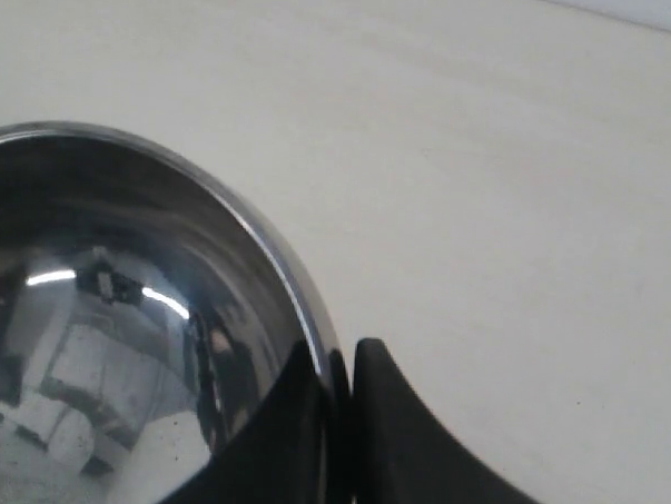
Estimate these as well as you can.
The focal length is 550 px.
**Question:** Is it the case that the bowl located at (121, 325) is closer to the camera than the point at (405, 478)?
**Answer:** No

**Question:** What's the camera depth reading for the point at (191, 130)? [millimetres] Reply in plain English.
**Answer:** In this image, the depth of the point at (191, 130) is roughly 334 millimeters.

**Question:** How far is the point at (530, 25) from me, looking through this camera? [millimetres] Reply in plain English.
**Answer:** The camera sees the point at (530, 25) at a depth of 296 millimeters.

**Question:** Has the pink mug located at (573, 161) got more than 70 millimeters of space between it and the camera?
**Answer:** This photo doesn't show any pink mug.

